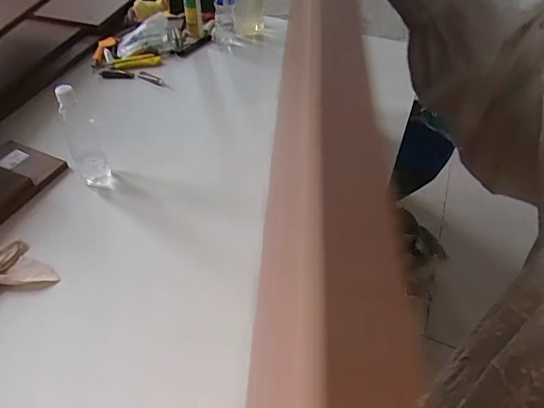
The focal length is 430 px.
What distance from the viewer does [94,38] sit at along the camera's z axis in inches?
54.35

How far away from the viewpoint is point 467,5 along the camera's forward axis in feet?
1.137

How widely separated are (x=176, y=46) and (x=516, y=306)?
1.304 m

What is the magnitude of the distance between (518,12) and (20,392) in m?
0.846

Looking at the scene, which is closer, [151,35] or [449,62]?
[449,62]

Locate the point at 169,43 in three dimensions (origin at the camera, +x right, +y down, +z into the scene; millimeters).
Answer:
(-316, -495, 1338)

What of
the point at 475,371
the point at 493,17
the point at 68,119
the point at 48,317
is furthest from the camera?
the point at 68,119

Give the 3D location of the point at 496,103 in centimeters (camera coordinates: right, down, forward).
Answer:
(19.8, -8.8, 38.2)

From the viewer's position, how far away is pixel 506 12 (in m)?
0.339

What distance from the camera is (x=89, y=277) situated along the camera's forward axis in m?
0.794

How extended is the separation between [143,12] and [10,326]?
1109 mm

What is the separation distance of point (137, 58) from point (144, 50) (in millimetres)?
38

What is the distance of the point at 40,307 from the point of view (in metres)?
0.744

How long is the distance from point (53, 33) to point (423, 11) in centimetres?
135.6

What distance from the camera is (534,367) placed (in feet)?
0.719

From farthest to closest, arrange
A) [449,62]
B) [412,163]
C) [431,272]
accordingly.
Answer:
[431,272] > [412,163] > [449,62]

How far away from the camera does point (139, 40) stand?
4.242 feet

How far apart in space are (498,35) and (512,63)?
0.095ft

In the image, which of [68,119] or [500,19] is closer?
[500,19]

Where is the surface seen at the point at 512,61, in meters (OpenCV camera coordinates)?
(0.198, -0.117, 0.357)

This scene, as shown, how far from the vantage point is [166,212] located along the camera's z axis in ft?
3.023

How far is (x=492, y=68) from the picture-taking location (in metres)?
0.362
